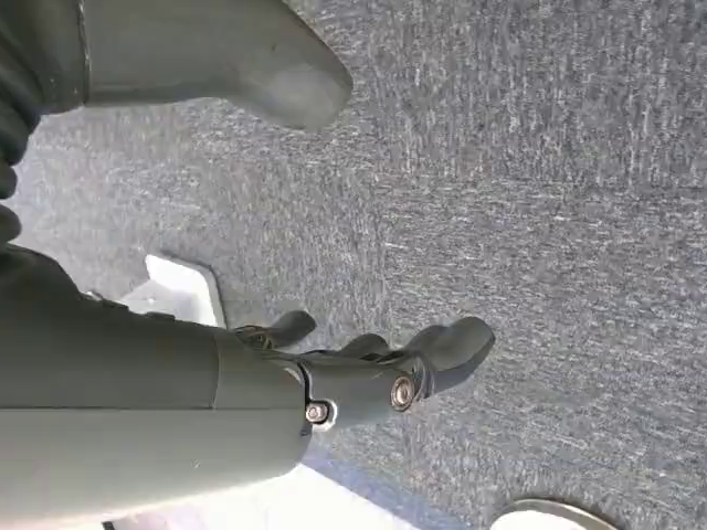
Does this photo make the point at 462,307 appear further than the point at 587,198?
Yes

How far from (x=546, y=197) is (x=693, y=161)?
0.456 ft

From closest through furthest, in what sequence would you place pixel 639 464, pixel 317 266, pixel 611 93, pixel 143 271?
pixel 611 93
pixel 639 464
pixel 317 266
pixel 143 271

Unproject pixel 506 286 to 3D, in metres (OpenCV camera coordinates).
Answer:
(0.194, 0.027, 0.604)

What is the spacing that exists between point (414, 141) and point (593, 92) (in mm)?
210

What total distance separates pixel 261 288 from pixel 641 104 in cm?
67.5

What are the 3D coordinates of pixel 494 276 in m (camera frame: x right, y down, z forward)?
(0.180, 0.015, 0.608)

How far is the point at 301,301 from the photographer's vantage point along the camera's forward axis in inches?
33.66

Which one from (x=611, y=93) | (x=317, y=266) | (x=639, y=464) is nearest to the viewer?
(x=611, y=93)

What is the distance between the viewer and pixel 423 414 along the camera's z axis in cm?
78.2

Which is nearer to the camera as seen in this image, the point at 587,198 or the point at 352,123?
the point at 587,198

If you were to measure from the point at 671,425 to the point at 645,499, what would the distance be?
0.13m

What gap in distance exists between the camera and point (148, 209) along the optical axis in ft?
3.40

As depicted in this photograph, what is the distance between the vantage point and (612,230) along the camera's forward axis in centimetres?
50.3

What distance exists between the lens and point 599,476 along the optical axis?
63.2cm

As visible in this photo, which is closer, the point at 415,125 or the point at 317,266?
the point at 415,125

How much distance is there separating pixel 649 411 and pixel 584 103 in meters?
0.37

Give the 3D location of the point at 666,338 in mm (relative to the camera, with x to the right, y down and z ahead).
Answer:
(342, 80, 512)

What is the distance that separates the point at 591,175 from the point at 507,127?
4.03 inches

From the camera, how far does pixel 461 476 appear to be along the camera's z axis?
78.6 centimetres

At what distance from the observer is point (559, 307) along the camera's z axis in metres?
0.57

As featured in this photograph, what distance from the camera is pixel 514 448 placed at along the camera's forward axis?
69.9cm

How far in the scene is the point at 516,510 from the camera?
2.352ft
